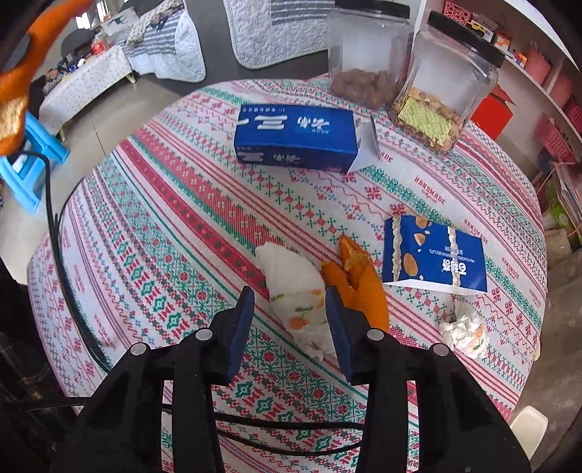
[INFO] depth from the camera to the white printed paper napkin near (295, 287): 13.4 centimetres.
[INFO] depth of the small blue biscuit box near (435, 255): 15.4 centimetres.
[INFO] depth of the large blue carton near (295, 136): 17.3 centimetres.
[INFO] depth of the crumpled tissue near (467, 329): 12.4 centimetres.
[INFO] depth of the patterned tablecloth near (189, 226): 18.1 centimetres.
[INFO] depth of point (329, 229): 18.4 centimetres.
